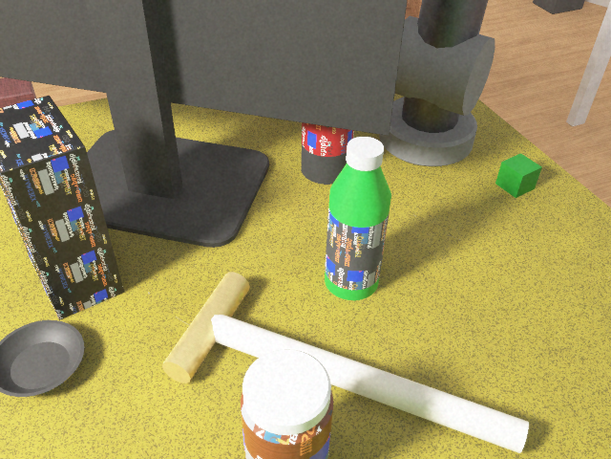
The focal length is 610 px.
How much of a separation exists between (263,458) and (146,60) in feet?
1.21

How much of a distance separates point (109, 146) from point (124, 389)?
1.132 ft

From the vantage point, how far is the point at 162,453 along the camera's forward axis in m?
0.47

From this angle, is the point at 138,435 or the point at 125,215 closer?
the point at 138,435

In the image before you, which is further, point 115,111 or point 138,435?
point 115,111

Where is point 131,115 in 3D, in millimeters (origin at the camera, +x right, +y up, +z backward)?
(-175, 114, -610)

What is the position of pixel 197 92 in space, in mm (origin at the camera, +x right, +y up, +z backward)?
(-108, 136, -605)

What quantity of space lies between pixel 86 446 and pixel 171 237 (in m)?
0.23

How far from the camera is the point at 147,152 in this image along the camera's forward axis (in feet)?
2.09

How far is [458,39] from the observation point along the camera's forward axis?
0.66 metres

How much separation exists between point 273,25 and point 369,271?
0.24 meters

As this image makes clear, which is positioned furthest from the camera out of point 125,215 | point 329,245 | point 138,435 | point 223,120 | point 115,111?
point 223,120

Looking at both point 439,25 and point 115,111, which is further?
point 439,25

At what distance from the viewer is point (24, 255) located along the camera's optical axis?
24.37 inches

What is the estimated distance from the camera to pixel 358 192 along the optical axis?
0.50m

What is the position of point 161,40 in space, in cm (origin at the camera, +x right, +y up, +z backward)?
(-13.6, 17.8, -57.6)

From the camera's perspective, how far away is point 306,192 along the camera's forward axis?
0.70 metres

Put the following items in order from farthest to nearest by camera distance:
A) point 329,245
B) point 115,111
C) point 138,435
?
1. point 115,111
2. point 329,245
3. point 138,435

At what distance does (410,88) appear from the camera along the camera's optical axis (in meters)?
0.70

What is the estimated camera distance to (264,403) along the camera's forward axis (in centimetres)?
37.4

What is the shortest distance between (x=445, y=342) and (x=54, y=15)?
1.577ft

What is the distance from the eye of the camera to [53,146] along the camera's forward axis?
1.536ft

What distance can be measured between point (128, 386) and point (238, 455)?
0.373 ft
